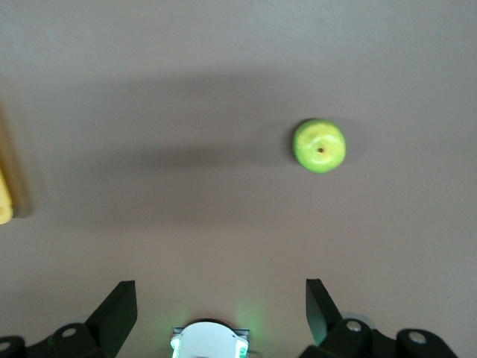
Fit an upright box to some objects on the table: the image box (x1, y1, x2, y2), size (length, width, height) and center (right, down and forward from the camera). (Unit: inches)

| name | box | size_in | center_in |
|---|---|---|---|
| green apple | [293, 119, 346, 173] | [3.0, 2.8, 2.4] | [4.8, -2.3, 17.7] |

